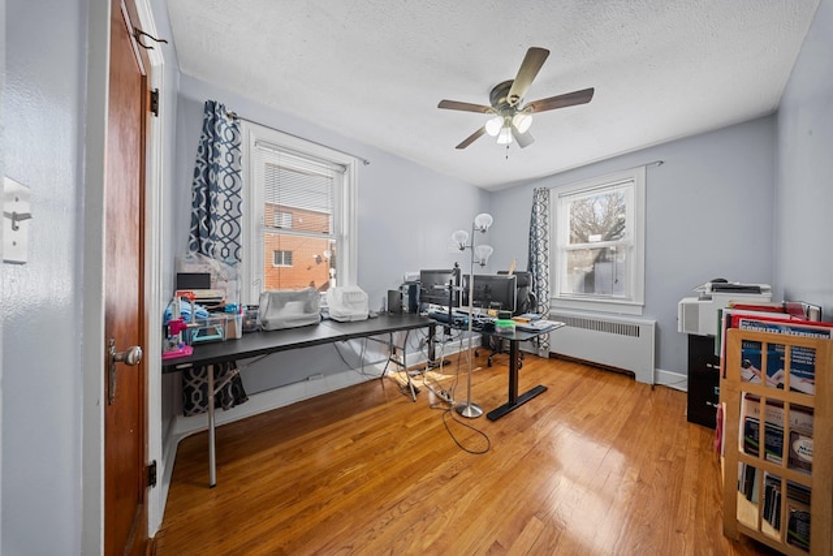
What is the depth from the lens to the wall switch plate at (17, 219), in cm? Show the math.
Opposite edges: (17, 181), (14, 263)
Physical size across the line of sight ≈ 10.7 cm
Size in the image = √((17 − 14)² + (263 − 181)²) = 82 px
Focal length ≈ 280 px
Distance from the camera = focal length × physical size ÷ size in the image = 280 × 10.7 ÷ 82 = 36.5 cm
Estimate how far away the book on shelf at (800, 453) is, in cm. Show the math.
Opposite edges: (801, 432), (800, 470)
Physical size across the line of sight ≈ 16.2 cm
Size in the image = √((801 − 800)² + (470 − 432)²) = 38 px
Distance from the camera = focal length × physical size ÷ size in the image = 280 × 16.2 ÷ 38 = 119.4 cm
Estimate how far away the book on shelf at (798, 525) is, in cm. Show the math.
Opposite edges: (800, 504), (798, 548)
Physical size across the line of sight ≈ 18.2 cm
Size in the image = √((800 − 798)² + (548 − 504)²) = 44 px
Distance from the camera = focal length × physical size ÷ size in the image = 280 × 18.2 ÷ 44 = 115.8 cm
